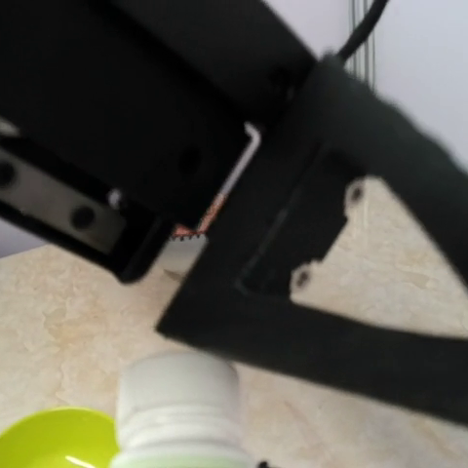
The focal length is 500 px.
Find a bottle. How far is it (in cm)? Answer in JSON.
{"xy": [178, 405], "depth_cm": 8.5}
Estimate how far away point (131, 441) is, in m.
0.08
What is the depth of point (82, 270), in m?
0.64
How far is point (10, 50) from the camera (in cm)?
7.7
